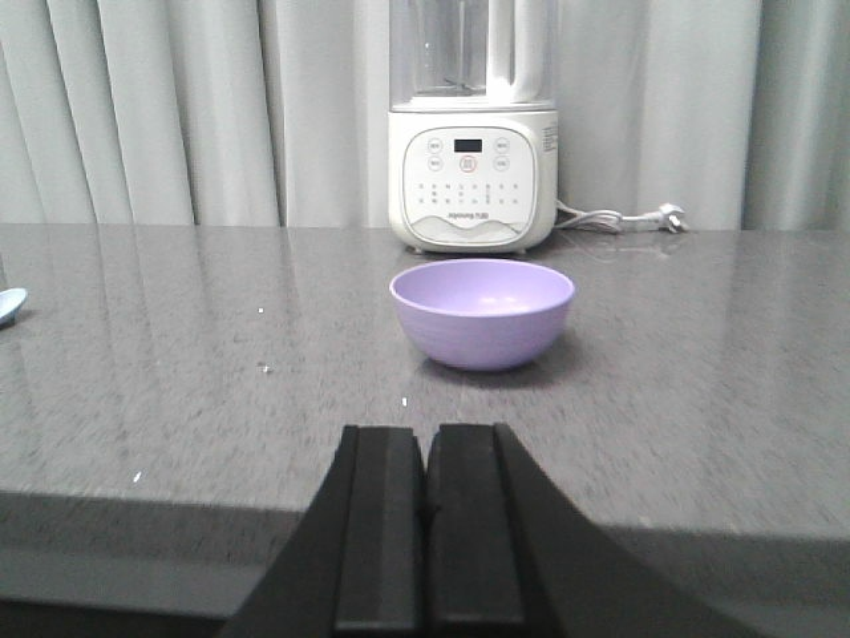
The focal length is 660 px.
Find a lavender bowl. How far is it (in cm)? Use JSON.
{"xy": [438, 298], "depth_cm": 52.3}
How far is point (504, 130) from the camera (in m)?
0.700
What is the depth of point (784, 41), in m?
0.826
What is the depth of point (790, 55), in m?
0.826
